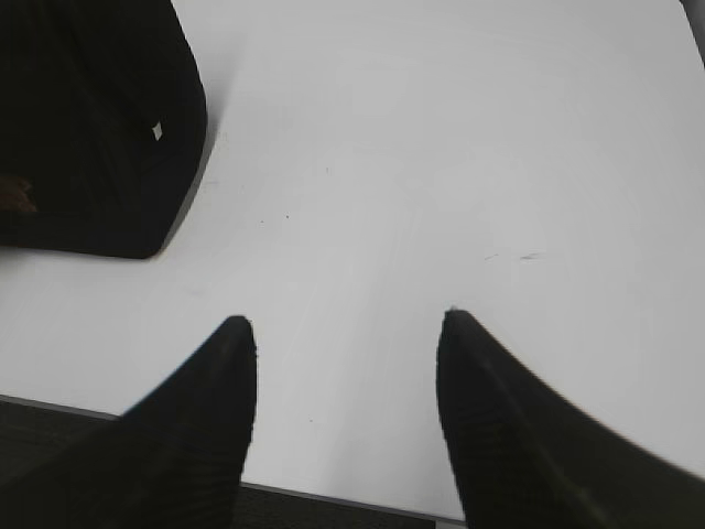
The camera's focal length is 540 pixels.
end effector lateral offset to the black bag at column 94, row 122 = Left by 14 cm
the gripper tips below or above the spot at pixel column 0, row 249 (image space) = Below
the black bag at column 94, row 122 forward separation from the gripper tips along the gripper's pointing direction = 20 cm
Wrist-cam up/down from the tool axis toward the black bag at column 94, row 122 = Up
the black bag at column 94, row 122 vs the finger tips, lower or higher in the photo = Higher
